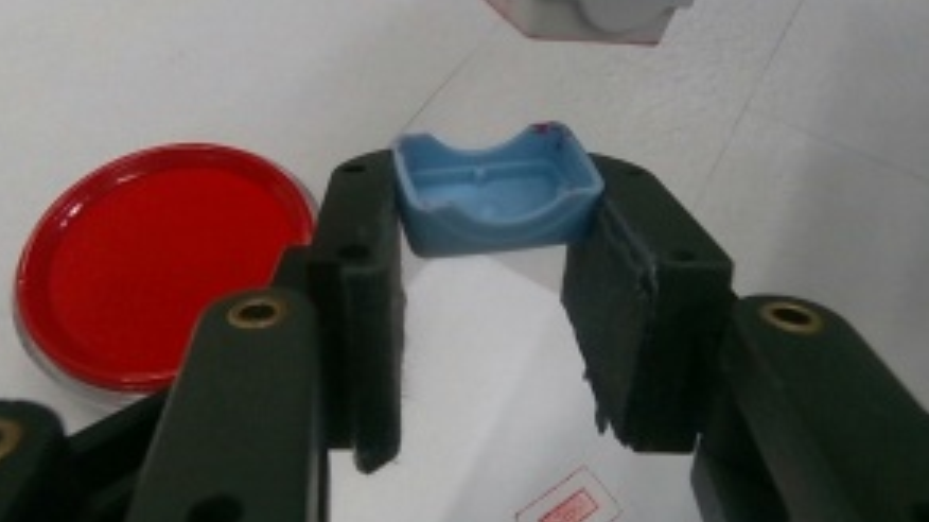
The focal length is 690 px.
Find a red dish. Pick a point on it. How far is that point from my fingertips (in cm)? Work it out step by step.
Where the fingertips would meet: pixel (469, 247), depth ≈ 10.8 cm
Red dish: pixel (163, 262), depth ≈ 18.0 cm
Forward = object depth - fingertip depth = 18.0 - 10.8 = 7.2 cm
Right of the fingertips ≈ -7.6 cm
Down from the fingertips ≈ 0.1 cm
Straight-line distance = sqrt(forward^2 + right^2 + down^2) = sqrt(7.2^2 + (-7.6)^2 + 0.1^2) = 10.5 cm
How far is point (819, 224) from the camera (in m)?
0.21
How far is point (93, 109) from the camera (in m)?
0.23
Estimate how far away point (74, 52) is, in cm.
24.2
